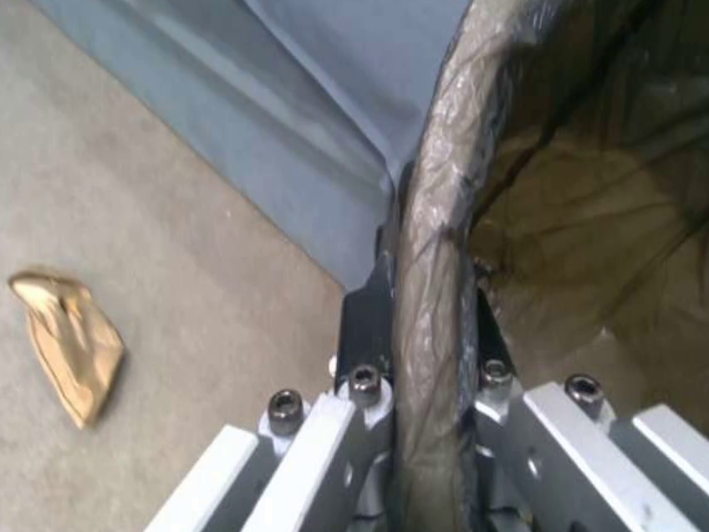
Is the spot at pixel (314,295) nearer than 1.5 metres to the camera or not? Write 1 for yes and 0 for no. 1
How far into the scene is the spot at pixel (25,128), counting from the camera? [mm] 715 millimetres
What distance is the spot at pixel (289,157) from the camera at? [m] 0.535 metres
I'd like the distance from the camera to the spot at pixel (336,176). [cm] 47.4 centimetres
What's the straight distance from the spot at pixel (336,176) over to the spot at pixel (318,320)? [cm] 16.6 centimetres
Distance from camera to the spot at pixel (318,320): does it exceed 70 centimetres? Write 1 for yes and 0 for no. 0
